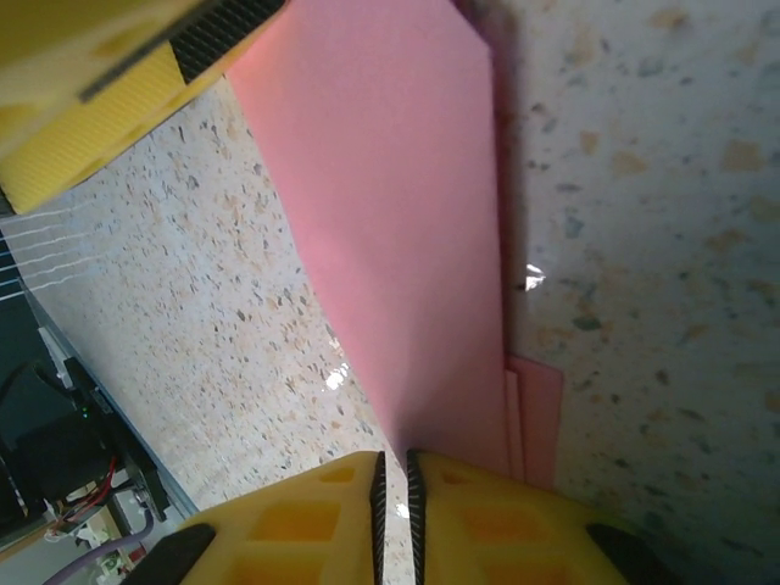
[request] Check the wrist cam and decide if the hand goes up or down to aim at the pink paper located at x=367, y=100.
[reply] Shift up, then it points at the pink paper located at x=367, y=100.
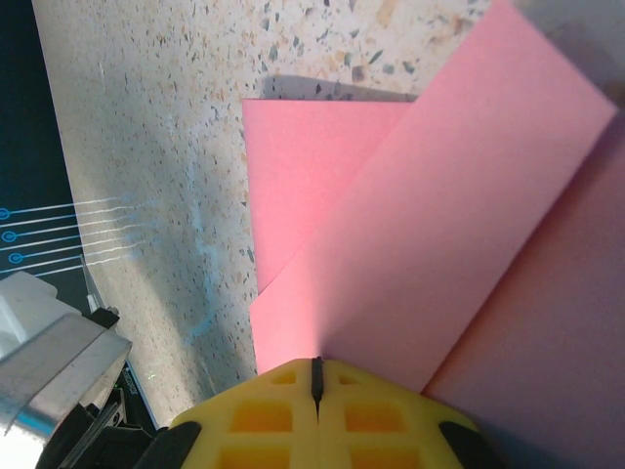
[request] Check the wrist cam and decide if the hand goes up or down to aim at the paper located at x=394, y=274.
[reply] Shift up, then it points at the paper located at x=394, y=274.
